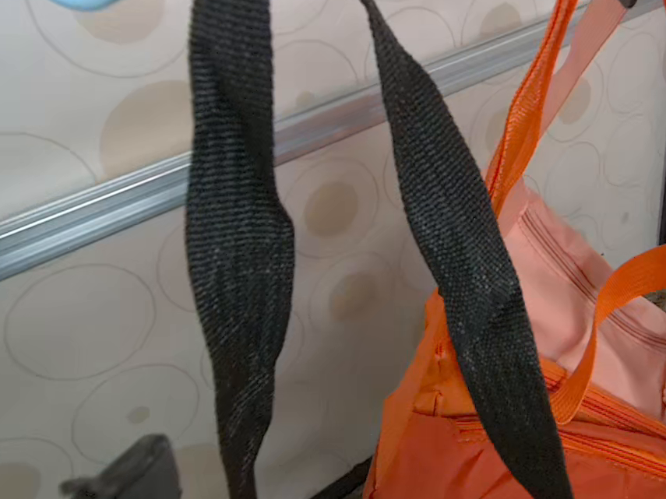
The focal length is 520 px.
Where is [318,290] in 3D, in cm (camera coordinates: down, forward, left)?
(3.7, 57.8, 1.0)

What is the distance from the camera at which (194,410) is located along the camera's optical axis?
58.3 cm

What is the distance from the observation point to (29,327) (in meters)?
0.48

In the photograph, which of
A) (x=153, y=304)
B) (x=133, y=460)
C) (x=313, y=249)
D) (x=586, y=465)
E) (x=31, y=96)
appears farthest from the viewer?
(x=313, y=249)

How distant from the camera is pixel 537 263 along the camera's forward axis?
0.38m

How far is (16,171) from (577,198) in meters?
0.62

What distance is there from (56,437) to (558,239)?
456mm

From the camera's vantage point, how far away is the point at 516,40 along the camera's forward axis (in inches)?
19.79

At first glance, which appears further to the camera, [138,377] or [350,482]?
[350,482]

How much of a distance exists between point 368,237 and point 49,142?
291 mm

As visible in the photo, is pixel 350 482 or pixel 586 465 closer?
pixel 586 465

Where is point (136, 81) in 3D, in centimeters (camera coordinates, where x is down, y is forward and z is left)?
(-12.0, 41.2, 14.1)

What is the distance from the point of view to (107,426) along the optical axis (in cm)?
55.1

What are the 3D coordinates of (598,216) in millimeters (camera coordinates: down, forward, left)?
(-44, 718, -394)

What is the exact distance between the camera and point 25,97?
1.292ft

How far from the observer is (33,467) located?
1.767 ft

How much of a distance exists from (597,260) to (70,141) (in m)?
0.41

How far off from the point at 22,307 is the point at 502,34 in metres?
0.48

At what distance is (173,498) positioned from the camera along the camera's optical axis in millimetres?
108

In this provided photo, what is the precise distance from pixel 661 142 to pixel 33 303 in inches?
30.65

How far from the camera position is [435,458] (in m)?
0.30

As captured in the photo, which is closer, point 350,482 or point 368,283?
point 368,283

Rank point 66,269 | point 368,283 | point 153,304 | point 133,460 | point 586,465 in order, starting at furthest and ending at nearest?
point 368,283, point 153,304, point 66,269, point 586,465, point 133,460
